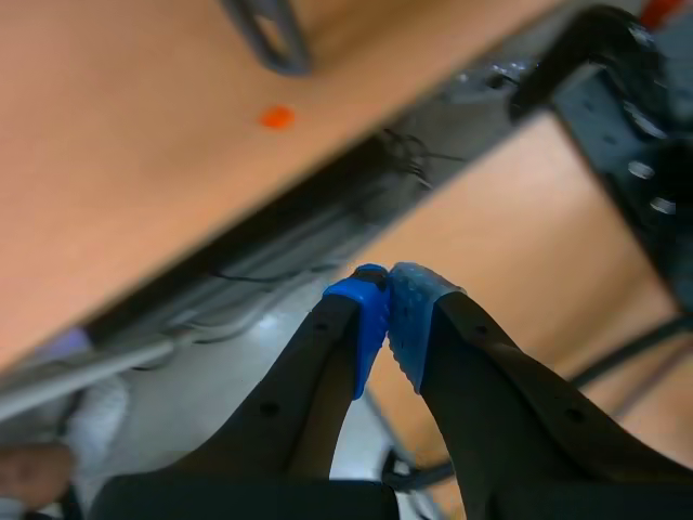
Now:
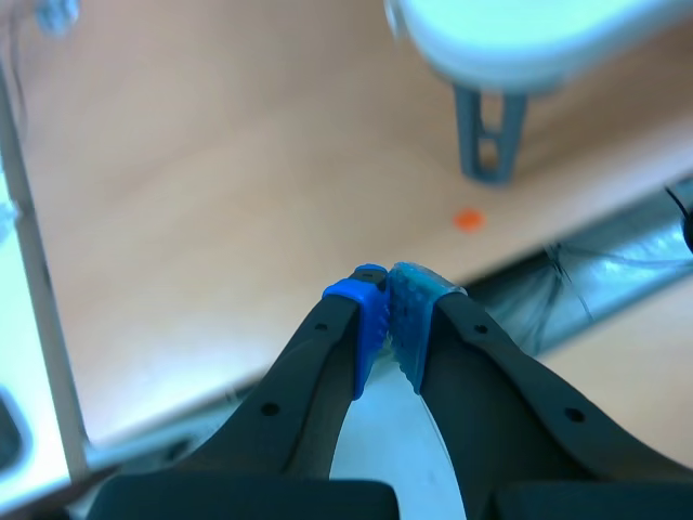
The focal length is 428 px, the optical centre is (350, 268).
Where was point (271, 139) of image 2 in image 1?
[37, 43]
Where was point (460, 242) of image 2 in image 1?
[271, 142]
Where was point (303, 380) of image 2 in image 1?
on the gripper
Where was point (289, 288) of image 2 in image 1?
[94, 220]
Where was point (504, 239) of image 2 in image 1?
[315, 134]
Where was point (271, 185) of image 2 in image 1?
[49, 102]
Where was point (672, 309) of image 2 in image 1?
[473, 182]
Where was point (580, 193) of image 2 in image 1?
[386, 74]
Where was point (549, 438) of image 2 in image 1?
on the gripper
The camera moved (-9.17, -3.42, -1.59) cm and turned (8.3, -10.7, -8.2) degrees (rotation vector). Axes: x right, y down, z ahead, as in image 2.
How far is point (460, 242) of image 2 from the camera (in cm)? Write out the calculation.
In image 1: (271, 142)
Lens distortion: small
With the camera's turn undone = (271, 142) rotated by (-8.3, 10.7, 8.2) degrees = (366, 204)
Parallax in x = 366 − 460 = -94 px
Pixels from centre = 366 − 350 = 16 px
Depth = (focal length × move right − pixels from centre × move ahead) ÷ parallax = (428 × (-9.17) − 16 × (-1.59)) ÷ (-94) = (-3924.76 − (-25.44)) ÷ (-94) = -3899.32 ÷ (-94) = 41.5 cm
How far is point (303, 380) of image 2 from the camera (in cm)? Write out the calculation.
In image 1: it moves with the camera, so can't triangulate
Depth by eye ≈ 7.5 cm
